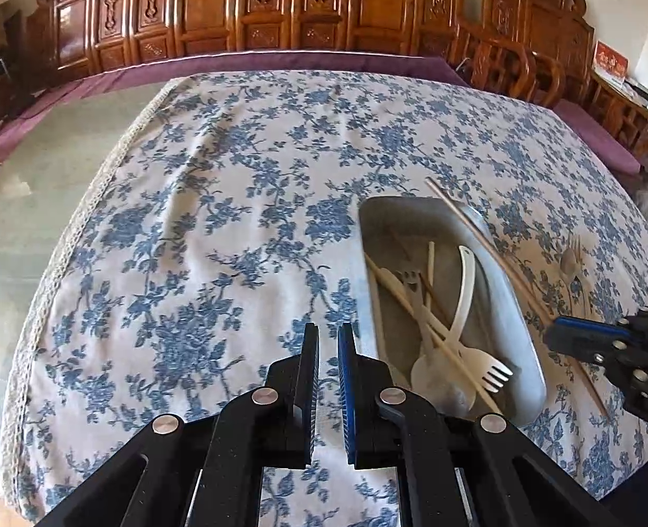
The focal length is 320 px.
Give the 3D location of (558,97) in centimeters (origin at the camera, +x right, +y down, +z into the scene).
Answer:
(70.8, -49.7, 68.8)

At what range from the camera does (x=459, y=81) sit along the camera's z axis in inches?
37.36

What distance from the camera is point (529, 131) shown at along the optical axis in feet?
1.763

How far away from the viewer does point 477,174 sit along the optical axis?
41.0cm

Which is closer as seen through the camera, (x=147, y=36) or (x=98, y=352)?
(x=98, y=352)

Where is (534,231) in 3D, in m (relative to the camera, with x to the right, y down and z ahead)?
(0.269, -0.039, 0.349)

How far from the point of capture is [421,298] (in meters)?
0.260

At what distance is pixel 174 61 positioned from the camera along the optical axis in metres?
0.996

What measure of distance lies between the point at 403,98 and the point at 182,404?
595mm

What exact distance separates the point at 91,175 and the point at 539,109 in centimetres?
99.6

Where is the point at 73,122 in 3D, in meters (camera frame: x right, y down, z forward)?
(-0.538, -0.295, 0.484)

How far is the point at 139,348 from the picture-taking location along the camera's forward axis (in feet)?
0.772

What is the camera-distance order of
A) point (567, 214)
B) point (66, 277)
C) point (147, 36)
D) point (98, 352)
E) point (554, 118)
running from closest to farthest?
point (98, 352)
point (66, 277)
point (567, 214)
point (554, 118)
point (147, 36)

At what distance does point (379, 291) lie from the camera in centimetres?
28.0

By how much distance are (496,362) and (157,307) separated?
287mm

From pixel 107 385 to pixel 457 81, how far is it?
124.0 centimetres

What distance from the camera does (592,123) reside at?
0.946m

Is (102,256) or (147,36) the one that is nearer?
(102,256)

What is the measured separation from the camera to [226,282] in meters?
0.278

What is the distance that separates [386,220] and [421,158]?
16.5 centimetres

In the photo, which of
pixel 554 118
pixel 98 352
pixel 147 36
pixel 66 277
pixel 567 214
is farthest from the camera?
pixel 147 36

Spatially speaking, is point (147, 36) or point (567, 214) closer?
point (567, 214)

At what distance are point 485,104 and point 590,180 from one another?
0.939 ft
